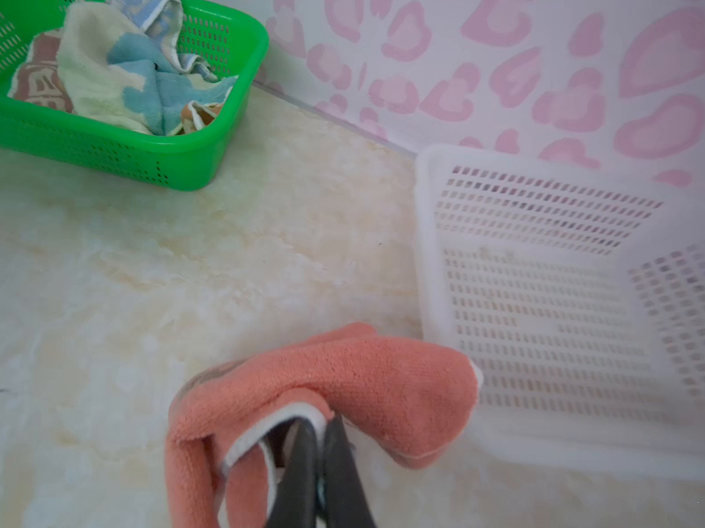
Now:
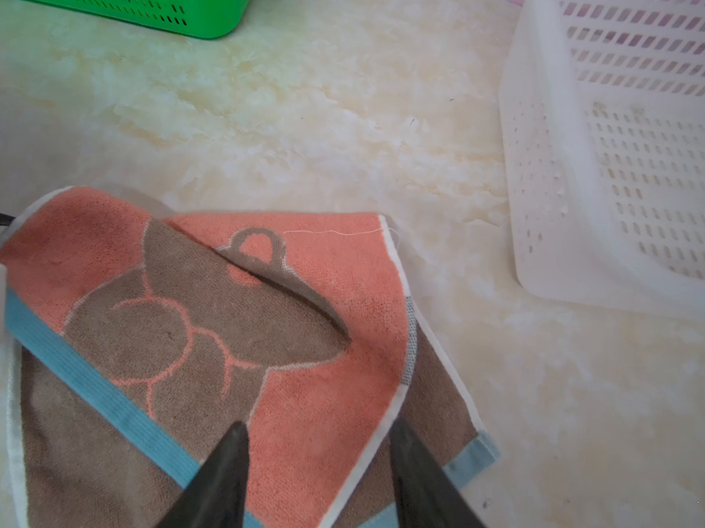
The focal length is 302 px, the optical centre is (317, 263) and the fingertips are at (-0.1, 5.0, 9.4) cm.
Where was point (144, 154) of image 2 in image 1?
[126, 298]
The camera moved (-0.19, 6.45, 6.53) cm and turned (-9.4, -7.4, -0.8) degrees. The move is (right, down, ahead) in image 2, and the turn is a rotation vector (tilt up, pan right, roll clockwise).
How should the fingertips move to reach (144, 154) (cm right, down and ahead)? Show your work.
Match in image 1: (126, 298)
Lens distortion: small, but non-square pixels can throw off triangulation
Depth ~ 25.2 cm
Right of the camera ~ -14.5 cm
Down from the camera ~ -8.6 cm
From the fingertips = (right, down, depth) - fingertips = (-14.5, -8.6, 25.2) - (-0.1, 5.0, 9.4) = (-14.4, -13.6, 15.8) cm
If I closed now, would that point be between the fingertips? no
